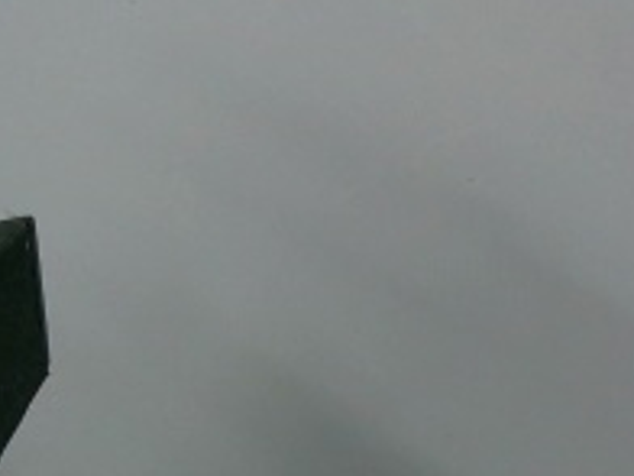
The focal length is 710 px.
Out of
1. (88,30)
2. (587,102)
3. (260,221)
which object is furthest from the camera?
(587,102)

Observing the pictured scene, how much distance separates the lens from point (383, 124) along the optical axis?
190 millimetres

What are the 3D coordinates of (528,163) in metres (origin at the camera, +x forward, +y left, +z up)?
(0.193, -0.057, 0.020)

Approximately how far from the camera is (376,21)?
211 millimetres

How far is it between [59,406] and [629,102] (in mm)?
179

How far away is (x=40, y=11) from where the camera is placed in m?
0.190

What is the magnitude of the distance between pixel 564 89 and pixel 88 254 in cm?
14.5

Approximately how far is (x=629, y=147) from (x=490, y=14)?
0.196ft

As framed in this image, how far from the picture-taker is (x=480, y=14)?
22.2cm

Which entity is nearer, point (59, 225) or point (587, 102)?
point (59, 225)

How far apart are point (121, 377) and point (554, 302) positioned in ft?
0.333

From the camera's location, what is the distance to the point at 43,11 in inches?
7.48

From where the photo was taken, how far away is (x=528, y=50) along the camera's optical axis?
21.7cm

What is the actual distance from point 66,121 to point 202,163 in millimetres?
36

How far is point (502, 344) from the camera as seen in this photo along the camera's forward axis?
0.163 meters

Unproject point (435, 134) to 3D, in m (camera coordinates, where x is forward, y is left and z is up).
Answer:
(0.192, -0.032, 0.028)

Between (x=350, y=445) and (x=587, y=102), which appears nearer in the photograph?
(x=350, y=445)

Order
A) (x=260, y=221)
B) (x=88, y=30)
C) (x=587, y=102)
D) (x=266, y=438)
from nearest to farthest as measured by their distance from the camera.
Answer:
(x=266, y=438)
(x=260, y=221)
(x=88, y=30)
(x=587, y=102)

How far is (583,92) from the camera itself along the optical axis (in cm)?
21.2

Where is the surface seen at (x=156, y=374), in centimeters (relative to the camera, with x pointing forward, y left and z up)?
(14.4, 3.3, -2.8)

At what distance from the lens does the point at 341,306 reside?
16.0 cm

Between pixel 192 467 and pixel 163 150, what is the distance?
7.7 cm
